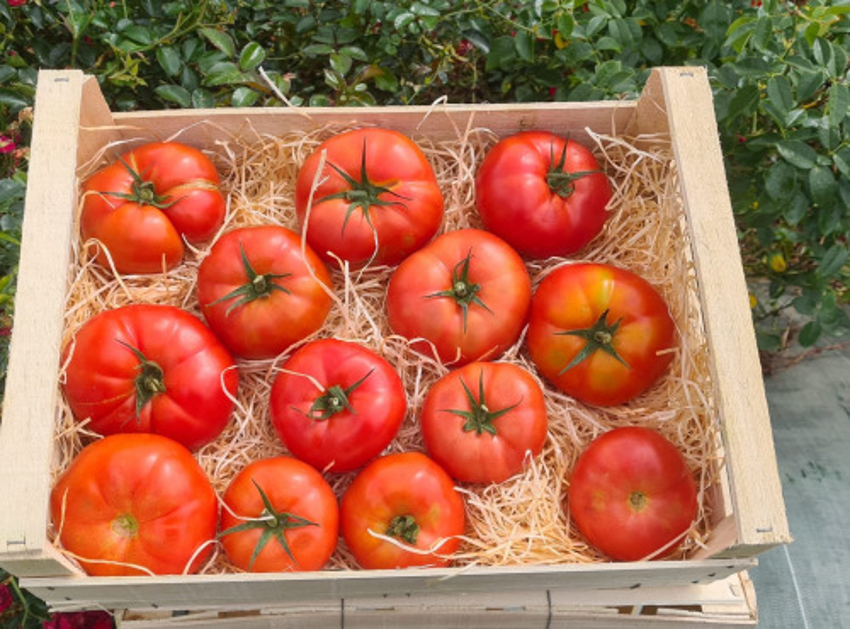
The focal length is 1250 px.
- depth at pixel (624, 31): 83 cm
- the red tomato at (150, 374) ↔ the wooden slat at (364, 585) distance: 17 cm
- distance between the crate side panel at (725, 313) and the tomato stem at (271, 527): 27 cm
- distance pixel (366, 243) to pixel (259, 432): 13 cm
